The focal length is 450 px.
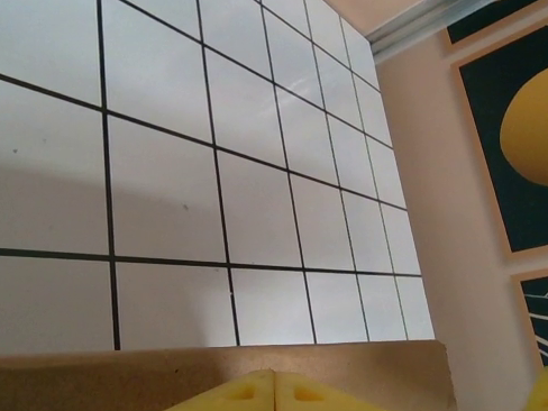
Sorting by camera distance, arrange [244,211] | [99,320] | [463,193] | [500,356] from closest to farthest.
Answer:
[99,320] → [244,211] → [500,356] → [463,193]

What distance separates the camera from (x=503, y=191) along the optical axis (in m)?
0.66

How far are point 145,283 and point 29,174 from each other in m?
0.09

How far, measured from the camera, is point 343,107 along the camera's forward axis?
1.957 feet

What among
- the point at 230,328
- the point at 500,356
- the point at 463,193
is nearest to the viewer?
the point at 230,328

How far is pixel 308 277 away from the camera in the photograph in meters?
0.42

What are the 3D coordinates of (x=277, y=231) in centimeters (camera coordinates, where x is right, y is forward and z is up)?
(0.3, 40.3, -2.4)

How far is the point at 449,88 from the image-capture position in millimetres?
735

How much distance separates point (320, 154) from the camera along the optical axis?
51.1cm

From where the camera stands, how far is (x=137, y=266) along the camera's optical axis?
27.7cm

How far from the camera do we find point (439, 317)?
674mm

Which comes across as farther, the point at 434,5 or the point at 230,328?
the point at 434,5

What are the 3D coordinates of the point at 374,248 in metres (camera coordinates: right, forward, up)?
(0.123, 0.547, -0.054)

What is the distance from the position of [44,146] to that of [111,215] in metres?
0.06

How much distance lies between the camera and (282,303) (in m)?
0.38

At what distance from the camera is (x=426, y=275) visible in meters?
0.69

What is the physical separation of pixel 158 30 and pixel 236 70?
9.0cm

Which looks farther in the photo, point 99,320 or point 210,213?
point 210,213

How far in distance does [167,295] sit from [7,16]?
0.19 metres

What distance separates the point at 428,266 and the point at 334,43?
0.36m

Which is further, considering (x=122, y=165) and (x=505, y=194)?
(x=505, y=194)

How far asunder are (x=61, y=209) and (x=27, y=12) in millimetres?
125

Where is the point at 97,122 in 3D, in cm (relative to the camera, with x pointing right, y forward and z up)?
(-11.4, 28.7, 5.3)
